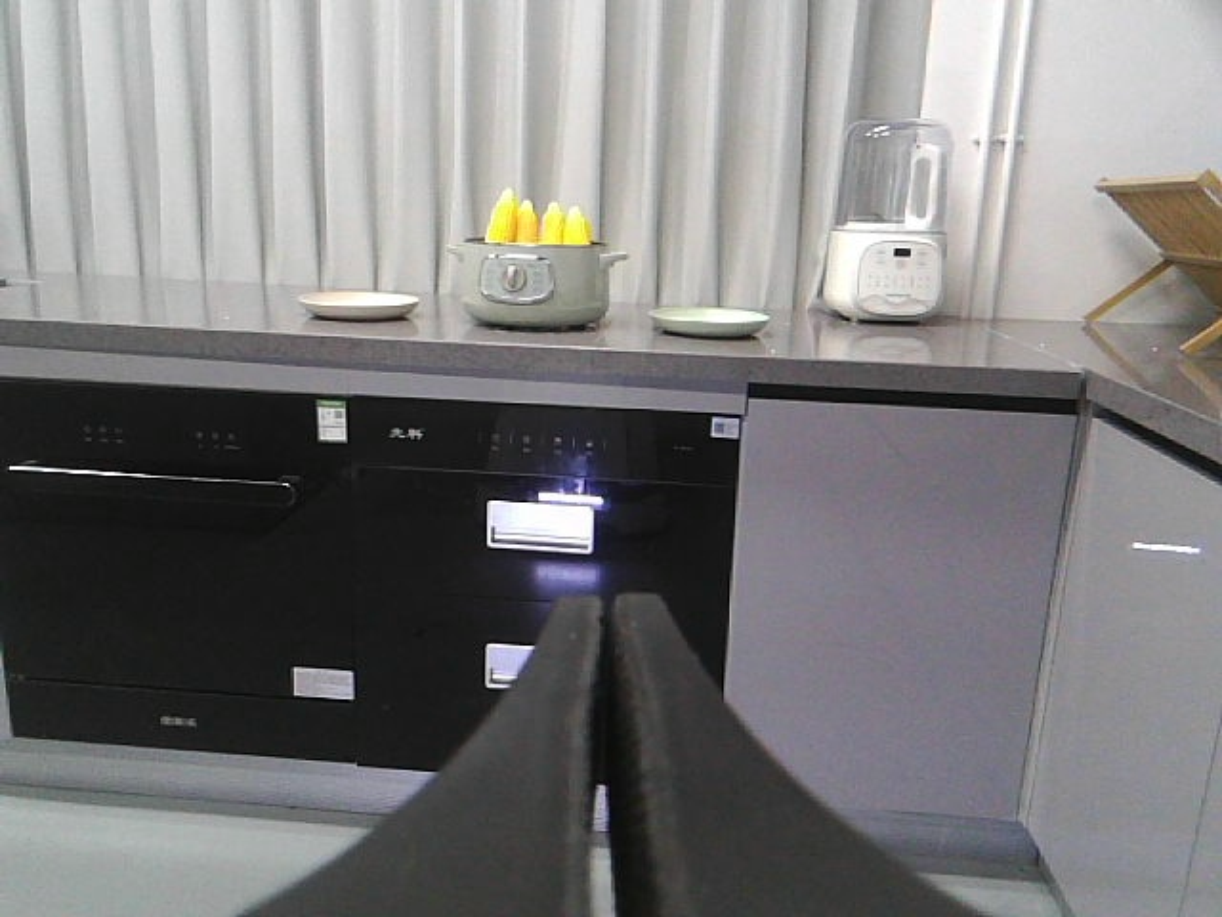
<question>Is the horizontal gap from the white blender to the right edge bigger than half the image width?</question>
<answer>No.</answer>
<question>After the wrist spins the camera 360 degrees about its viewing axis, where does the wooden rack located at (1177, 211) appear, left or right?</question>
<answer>Right.</answer>
